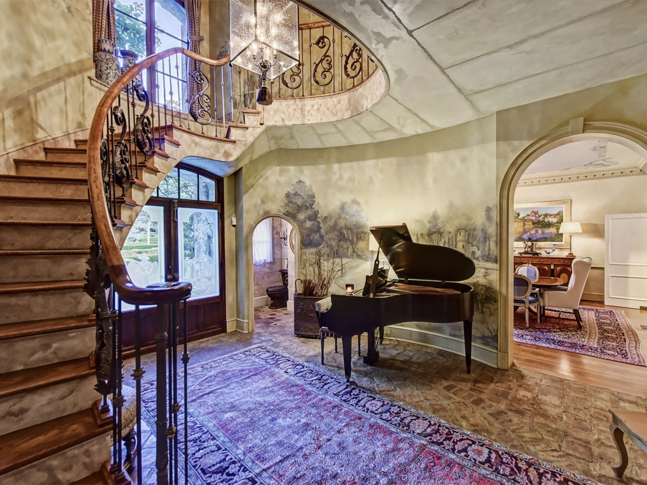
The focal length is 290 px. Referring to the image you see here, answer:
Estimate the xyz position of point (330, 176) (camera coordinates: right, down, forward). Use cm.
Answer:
(14, -113, 501)

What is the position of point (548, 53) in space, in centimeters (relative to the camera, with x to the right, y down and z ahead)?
(183, -154, 229)

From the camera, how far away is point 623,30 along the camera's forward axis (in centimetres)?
201

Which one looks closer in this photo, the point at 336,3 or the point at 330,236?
the point at 336,3

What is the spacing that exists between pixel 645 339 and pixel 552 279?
1576 mm

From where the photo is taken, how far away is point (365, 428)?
245cm

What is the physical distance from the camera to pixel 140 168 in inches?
113

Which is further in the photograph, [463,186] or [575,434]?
[463,186]

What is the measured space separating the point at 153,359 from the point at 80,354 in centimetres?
273

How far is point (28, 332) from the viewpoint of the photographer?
157cm

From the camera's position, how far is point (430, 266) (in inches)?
141

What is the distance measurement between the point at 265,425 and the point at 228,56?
3.71 meters

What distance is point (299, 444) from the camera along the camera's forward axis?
2.29 metres

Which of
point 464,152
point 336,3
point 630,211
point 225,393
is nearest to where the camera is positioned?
point 336,3

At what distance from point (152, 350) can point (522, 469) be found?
175 inches

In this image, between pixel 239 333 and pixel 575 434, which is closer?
pixel 575 434

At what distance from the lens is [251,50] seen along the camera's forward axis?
3103mm

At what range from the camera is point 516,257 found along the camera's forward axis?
23.9 feet

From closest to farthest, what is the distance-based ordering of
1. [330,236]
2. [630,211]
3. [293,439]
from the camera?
[293,439] → [330,236] → [630,211]

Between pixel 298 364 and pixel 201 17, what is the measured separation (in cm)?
608

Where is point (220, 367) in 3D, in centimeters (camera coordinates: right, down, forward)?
(-129, 158, 372)

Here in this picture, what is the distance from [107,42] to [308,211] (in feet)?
11.3

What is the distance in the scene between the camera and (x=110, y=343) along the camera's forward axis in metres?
1.41
